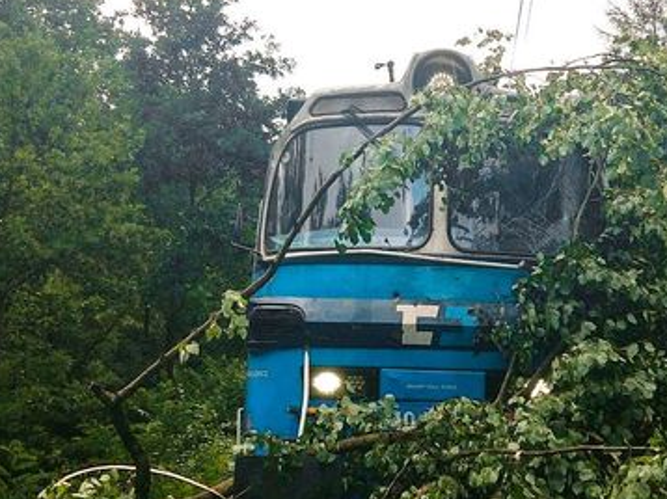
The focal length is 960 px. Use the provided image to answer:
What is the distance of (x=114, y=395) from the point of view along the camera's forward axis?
5.04 m

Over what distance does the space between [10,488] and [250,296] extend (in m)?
7.05

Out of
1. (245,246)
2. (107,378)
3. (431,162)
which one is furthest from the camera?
(107,378)

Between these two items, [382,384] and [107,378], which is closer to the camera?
[382,384]

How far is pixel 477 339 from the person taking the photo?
6125 millimetres

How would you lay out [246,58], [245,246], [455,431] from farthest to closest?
[246,58] > [245,246] > [455,431]

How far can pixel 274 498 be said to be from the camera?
5479 mm

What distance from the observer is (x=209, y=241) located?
24024 millimetres

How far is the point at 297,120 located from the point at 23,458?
7.21 m

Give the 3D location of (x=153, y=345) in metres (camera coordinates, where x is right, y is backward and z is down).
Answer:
(-4.22, -23.05, 2.26)

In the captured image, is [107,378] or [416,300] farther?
[107,378]

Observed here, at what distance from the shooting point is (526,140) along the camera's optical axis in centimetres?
587

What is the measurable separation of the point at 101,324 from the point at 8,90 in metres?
4.06

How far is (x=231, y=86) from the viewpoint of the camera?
2615 cm

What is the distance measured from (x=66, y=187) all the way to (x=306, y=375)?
9.92 metres

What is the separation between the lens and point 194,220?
23950mm

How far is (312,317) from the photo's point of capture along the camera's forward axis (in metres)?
6.24

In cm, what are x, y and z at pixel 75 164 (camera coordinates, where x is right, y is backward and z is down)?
(-405, -1549, -134)

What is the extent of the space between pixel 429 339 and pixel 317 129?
179 cm

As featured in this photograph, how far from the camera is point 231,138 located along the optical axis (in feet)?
82.2

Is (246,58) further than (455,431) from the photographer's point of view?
Yes

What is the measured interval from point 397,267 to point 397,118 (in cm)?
97

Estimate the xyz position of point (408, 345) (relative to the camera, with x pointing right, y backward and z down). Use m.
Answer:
(0.48, -6.14, 0.61)
